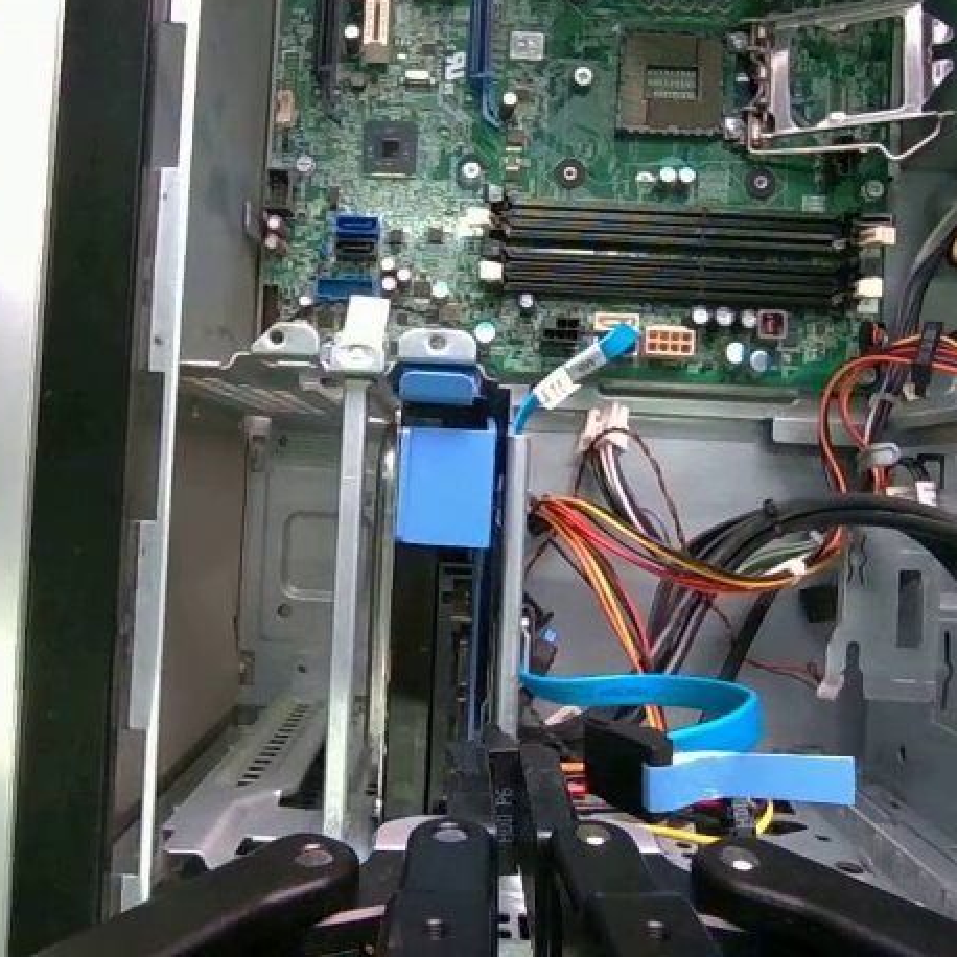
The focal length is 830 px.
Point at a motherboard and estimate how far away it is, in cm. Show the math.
Location: (510, 151)
Opposite edges: (269, 154), (890, 172)
Size in the image = sqrt((890 - 269)^2 + (172 - 154)^2) = 621 px
True size: about 24.4 cm
Distance from the camera = focal length * true size / size in the image = 830 * 24.4 / 621 = 32.6 cm
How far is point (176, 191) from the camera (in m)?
0.177
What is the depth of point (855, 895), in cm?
9.9
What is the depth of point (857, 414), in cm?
31.7
